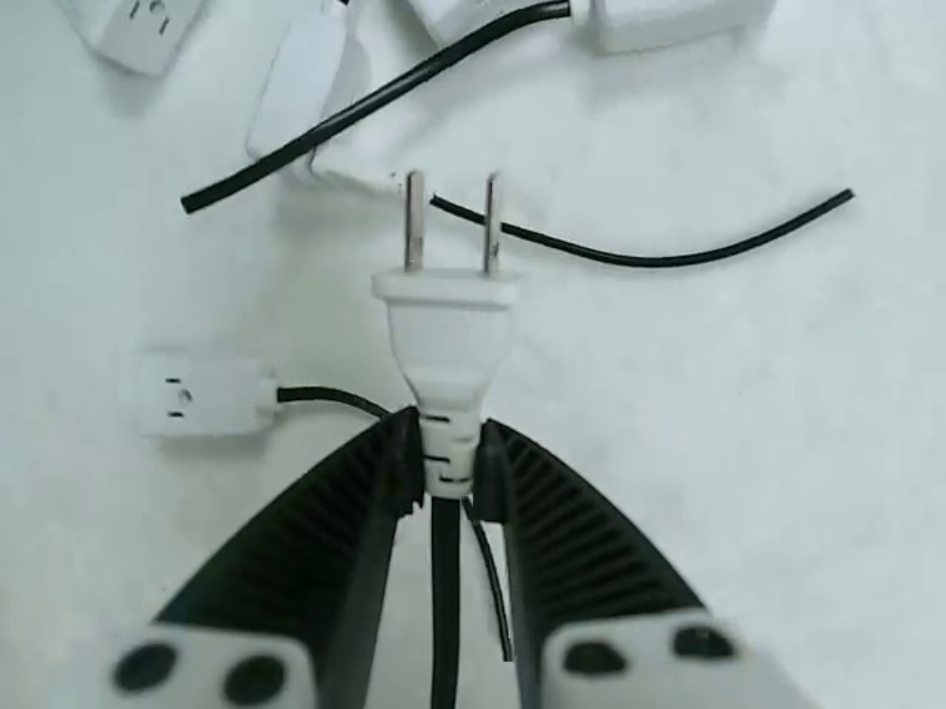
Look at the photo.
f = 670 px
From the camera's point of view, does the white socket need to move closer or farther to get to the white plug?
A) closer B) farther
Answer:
A) closer
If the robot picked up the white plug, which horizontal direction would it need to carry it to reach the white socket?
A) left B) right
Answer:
A) left
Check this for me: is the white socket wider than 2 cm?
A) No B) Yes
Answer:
B) Yes
